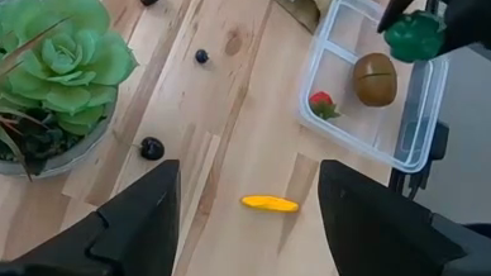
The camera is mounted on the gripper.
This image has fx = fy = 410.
Would a leftward move of the gripper carry it away from the white succulent pot seen at (x=61, y=162)?
No
Would the fingertips move past the white succulent pot seen at (x=61, y=162) with the gripper advancing 300 millimetres?
Yes
Along the camera's axes, how far is it from the potted succulent seen at (x=17, y=74) to the white succulent pot seen at (x=61, y=162) in each of left/right, up/down and forward/back? I need it in millimeters. Positive means right and down and forward.
(15, 58, 32)
